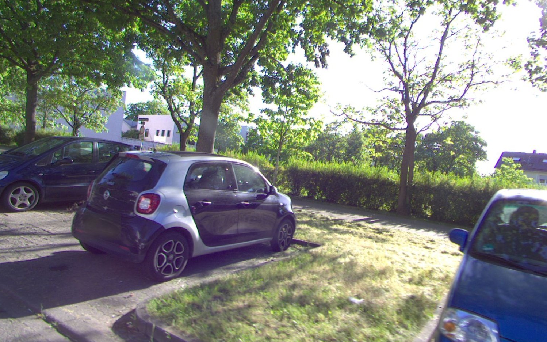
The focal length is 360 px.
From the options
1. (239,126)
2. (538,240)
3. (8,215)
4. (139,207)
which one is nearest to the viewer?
(538,240)

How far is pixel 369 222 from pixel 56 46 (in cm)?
1370

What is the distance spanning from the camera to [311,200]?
58.7 feet

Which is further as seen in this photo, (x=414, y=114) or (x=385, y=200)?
(x=385, y=200)

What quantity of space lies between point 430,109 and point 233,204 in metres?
14.5

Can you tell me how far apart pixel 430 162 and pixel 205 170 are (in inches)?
1886

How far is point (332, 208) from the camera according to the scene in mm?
15231

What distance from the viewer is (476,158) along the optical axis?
156 ft

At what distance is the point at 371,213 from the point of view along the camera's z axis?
15.1 m

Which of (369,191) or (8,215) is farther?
(369,191)

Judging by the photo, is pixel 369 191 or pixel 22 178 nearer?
pixel 22 178

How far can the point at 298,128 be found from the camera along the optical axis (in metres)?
20.9

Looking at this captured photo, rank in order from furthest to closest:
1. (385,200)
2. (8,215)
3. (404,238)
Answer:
1. (385,200)
2. (404,238)
3. (8,215)

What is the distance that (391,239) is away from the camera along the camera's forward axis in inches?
328

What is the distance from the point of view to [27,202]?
760cm

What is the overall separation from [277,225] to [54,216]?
4.65 meters

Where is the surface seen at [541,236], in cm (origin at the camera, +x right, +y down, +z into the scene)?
(310, 73, 398)

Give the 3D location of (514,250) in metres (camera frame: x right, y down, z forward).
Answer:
(2.38, 0.76, 3.40)

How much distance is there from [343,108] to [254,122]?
18.8 ft

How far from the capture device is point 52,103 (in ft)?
100

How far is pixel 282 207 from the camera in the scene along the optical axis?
247 inches

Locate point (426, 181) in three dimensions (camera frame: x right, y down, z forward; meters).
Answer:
(6.59, 0.42, 15.12)

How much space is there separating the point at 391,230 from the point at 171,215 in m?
7.28
